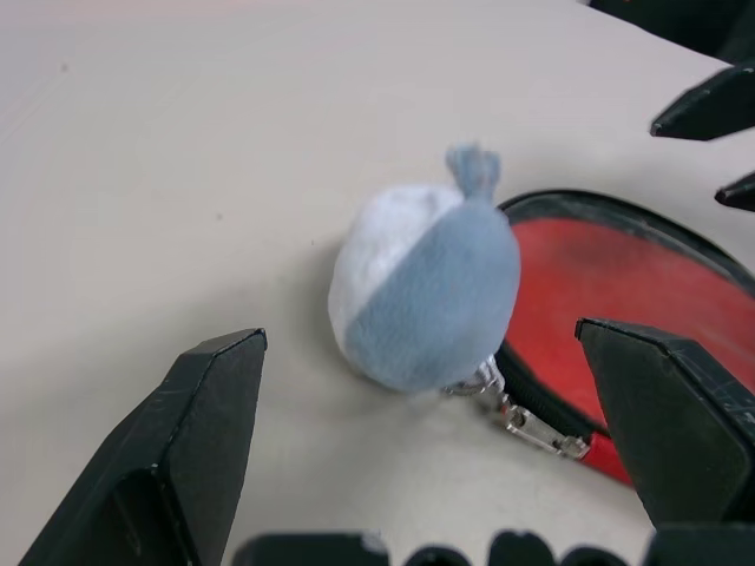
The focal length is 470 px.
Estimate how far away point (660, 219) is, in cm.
27.9
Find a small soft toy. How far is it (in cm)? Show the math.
Position in the image: (426, 283)
Opposite edges: (403, 187), (446, 385)
Span in pixels = √((446 - 403)² + (385 - 187)²) = 203 px
Physical span ≈ 6.7 cm
Depth = focal length · physical span / span in pixels = 470 · 6.7 / 203 = 15.5 cm
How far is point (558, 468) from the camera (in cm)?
17.7
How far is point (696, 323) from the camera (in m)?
0.231
